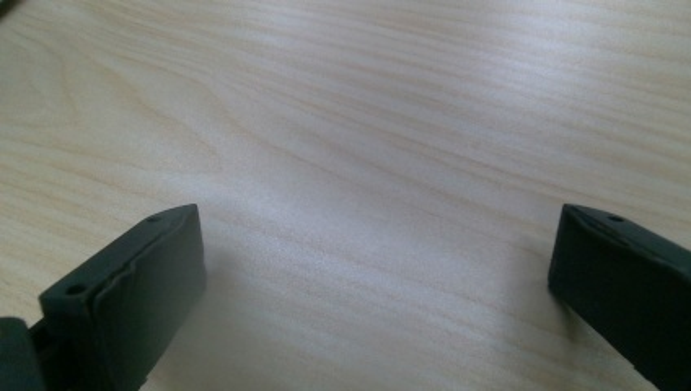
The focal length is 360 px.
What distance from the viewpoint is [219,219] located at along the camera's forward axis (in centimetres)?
10.8

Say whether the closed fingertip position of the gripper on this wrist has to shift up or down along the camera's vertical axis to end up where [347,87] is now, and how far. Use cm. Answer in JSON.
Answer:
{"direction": "up", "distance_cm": 4.7}

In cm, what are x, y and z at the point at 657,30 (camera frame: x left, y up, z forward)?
(-12.7, 6.7, 14.4)

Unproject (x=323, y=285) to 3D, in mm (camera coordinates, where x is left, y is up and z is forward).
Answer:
(6, -25, 99)

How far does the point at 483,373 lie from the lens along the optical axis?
0.293 ft

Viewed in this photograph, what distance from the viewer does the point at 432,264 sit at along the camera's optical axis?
0.102 meters

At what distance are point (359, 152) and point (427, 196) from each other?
2.7cm

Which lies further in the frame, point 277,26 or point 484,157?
point 277,26

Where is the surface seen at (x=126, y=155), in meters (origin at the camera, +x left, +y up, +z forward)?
(0.073, 0.013, 0.118)

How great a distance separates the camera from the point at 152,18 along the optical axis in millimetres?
149

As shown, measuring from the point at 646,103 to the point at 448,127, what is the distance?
7.4 centimetres

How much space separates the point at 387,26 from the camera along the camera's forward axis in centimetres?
14.6

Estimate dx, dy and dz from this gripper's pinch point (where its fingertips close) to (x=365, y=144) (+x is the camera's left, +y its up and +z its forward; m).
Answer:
(0.002, 0.024, 0.009)

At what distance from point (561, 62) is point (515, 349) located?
0.109m

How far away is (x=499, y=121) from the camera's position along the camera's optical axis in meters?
0.125

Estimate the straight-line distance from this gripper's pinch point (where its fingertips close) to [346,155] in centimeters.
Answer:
2.2

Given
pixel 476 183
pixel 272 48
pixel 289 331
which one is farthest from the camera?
pixel 272 48

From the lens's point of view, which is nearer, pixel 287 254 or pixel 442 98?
pixel 287 254

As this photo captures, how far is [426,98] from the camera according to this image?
0.426ft

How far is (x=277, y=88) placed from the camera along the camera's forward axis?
0.132 metres

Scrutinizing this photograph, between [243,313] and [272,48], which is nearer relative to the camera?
[243,313]

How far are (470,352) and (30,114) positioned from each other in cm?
16.4

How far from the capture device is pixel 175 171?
11.6 centimetres

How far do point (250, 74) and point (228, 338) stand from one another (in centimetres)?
9.4

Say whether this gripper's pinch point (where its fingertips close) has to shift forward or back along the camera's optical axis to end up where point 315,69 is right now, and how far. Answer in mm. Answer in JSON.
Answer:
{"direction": "forward", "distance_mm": 24}

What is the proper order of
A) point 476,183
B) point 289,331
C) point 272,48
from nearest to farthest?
1. point 289,331
2. point 476,183
3. point 272,48

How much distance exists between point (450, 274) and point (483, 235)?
1.6cm
